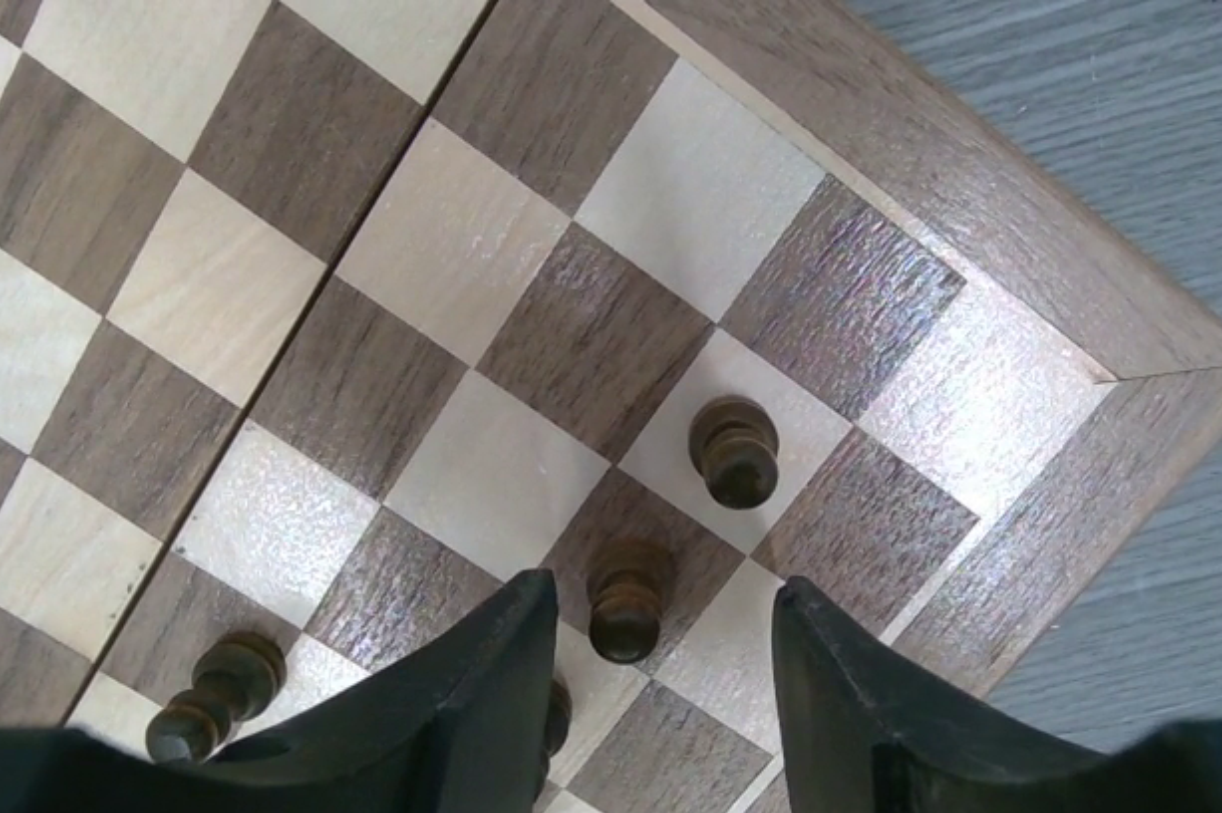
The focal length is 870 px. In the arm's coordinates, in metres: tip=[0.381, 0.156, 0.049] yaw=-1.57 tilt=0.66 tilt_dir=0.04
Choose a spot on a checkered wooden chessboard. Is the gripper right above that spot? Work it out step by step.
Checkered wooden chessboard: at (347, 260)
Going straight down, the gripper lands at: (657, 593)
Offset right in the picture ≈ -0.052 m
Offset up in the picture ≈ 0.056 m
Picture right, in the arm's axes = (cos(yaw), sin(yaw)) = (cos(-1.57), sin(-1.57)) = (0.001, -1.000)
Picture up, in the arm's axes = (-sin(yaw), cos(yaw)) = (1.000, 0.001)
Move = offset right · picture right + offset up · picture up = -0.052 · (0.001, -1.000) + 0.056 · (1.000, 0.001) = (0.056, 0.052) m
Goal = tip + move = (0.381, 0.156) + (0.056, 0.052) = (0.437, 0.208) m
Distance to move = √(0.056² + 0.052²) = 0.076 m
Lined up (within 0.02 m)? 0.076 ≥ 0.02, so no
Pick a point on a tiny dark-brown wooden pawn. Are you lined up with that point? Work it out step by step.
Tiny dark-brown wooden pawn: at (242, 666)
Going straight down, the gripper lands at: (657, 593)
Offset right in the picture ≈ -0.075 m
Offset up in the picture ≈ -0.015 m
Picture right, in the arm's axes = (cos(yaw), sin(yaw)) = (cos(-1.57), sin(-1.57)) = (0.001, -1.000)
Picture up, in the arm's axes = (-sin(yaw), cos(yaw)) = (1.000, 0.001)
Move = offset right · picture right + offset up · picture up = -0.075 · (0.001, -1.000) + (-0.015) · (1.000, 0.001) = (-0.015, 0.075) m
Goal = tip + move = (0.381, 0.156) + (-0.015, 0.075) = (0.366, 0.231) m
Distance to move = √((-0.015)² + 0.075²) = 0.076 m
Lined up (within 0.02 m)? 0.076 ≥ 0.02, so no
